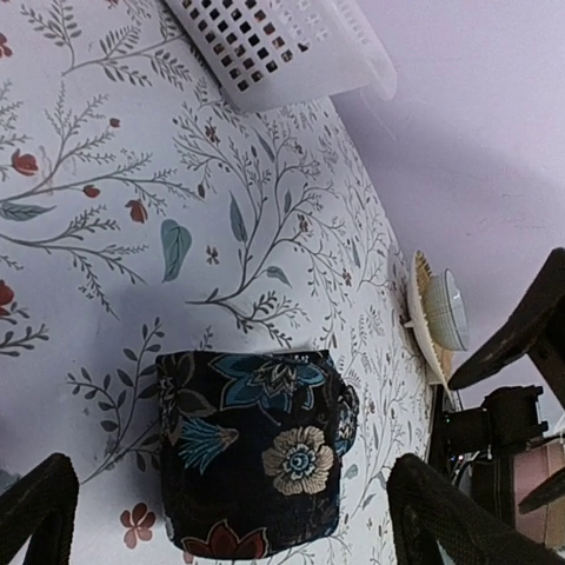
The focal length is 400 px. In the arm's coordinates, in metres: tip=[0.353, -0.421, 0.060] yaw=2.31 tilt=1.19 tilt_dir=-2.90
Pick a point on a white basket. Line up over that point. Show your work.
White basket: at (276, 53)
Going straight down, the gripper lands at: (112, 474)
Error right in the picture ≈ 0.033 m
Error up in the picture ≈ 0.229 m
Picture right, in the arm's axes = (cos(yaw), sin(yaw)) = (cos(2.31), sin(2.31)) = (-0.674, 0.739)
Picture up, in the arm's axes = (-sin(yaw), cos(yaw)) = (-0.739, -0.674)
Move = error right × picture right + error up × picture up = 0.033 × (-0.674, 0.739) + 0.229 × (-0.739, -0.674) = (-0.191, -0.130) m
Goal = tip + move = (0.353, -0.421) + (-0.191, -0.130) = (0.162, -0.551) m
Length of the move = √((-0.191)² + (-0.130)²) = 0.231 m
Lined up before moving (within 0.02 m)? 0.231 ≥ 0.02, so no
